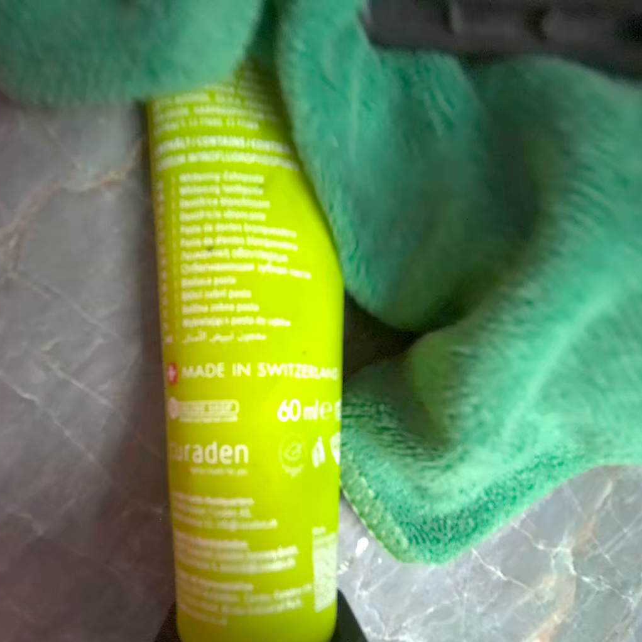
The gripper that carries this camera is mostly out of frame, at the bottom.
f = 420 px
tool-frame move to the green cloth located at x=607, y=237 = Right by 5 centimeters; up by 8 centimeters; forward by 0 centimeters.
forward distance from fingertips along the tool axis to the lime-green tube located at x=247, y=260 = 1 centimeter.
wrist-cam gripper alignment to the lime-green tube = Left by 0 centimeters; up by 7 centimeters.
